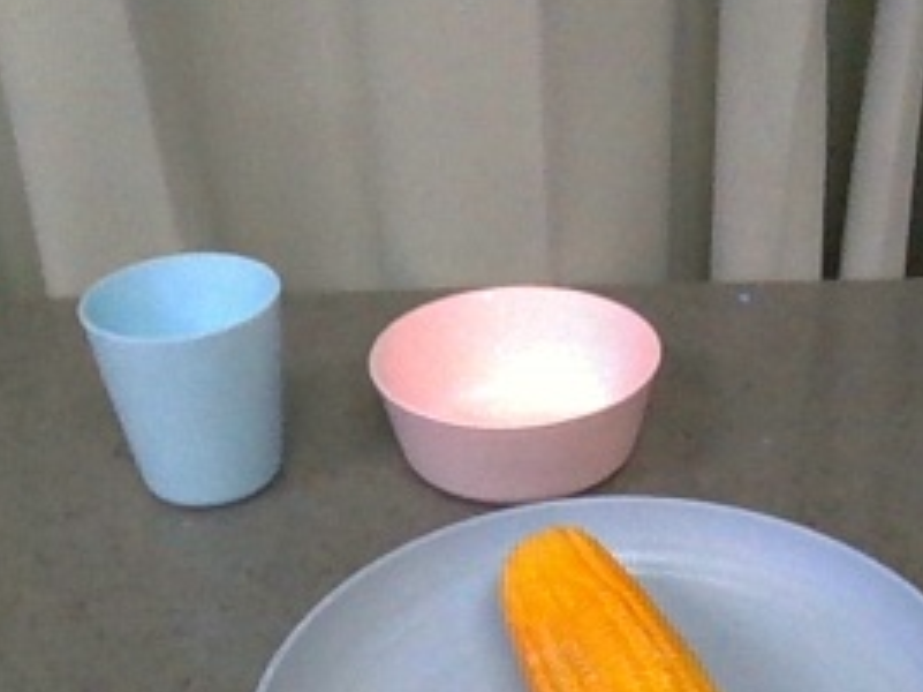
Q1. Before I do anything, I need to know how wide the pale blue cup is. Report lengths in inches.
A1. 2.6 in

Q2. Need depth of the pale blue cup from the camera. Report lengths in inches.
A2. 20.0 in

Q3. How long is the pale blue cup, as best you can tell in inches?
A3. 4.0 in

